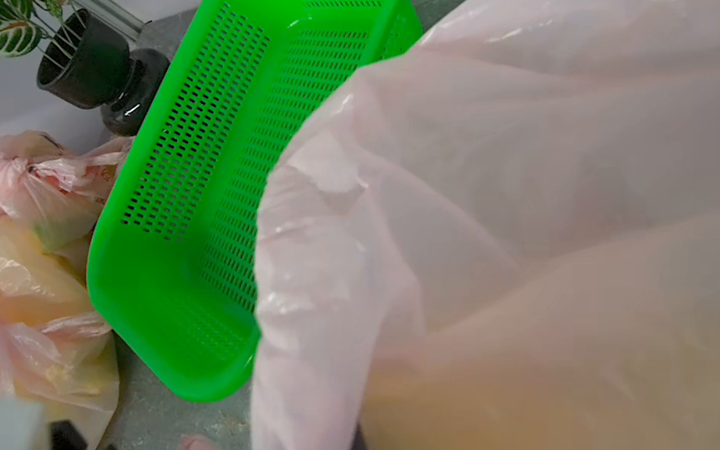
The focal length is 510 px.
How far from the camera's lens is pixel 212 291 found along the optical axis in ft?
1.671

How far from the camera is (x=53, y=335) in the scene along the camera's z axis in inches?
18.72

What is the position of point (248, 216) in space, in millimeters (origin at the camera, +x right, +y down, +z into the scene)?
(-113, -10, 510)

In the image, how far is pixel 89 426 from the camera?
1.712 ft

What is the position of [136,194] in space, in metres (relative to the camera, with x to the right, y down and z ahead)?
(-0.227, -0.029, 0.499)

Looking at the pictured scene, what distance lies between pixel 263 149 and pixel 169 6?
39.4cm

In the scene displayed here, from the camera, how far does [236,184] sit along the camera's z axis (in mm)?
532

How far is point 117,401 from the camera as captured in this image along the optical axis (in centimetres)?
54.5

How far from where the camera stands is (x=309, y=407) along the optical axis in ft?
0.280

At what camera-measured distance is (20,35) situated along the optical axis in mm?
439

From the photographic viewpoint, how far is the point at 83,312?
1.640 feet

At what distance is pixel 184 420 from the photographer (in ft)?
1.613

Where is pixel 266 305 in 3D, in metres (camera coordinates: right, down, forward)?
(-0.021, 0.016, 0.115)

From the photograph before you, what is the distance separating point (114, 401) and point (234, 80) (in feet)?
1.098
